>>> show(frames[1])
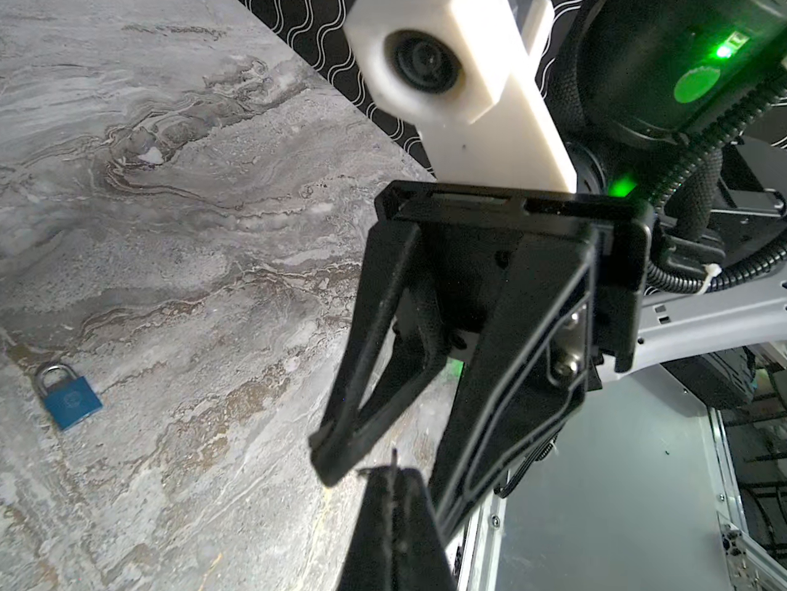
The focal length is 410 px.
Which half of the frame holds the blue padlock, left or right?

Left.

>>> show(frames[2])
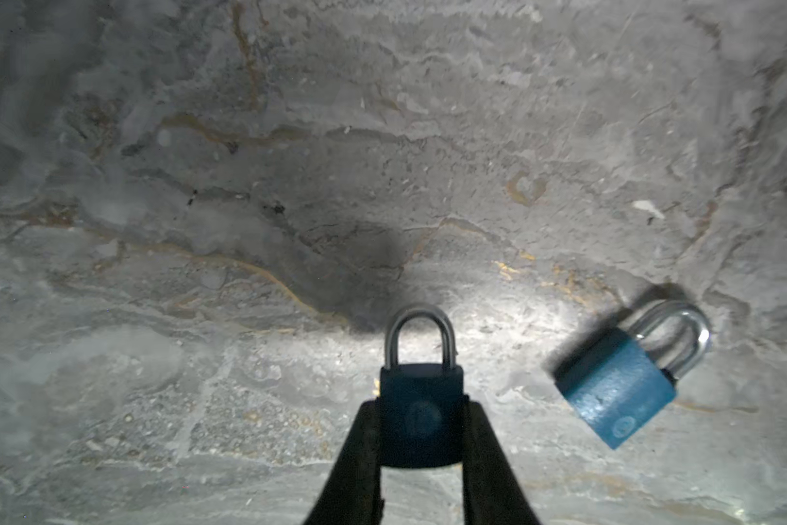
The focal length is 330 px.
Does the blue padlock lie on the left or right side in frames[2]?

Right.

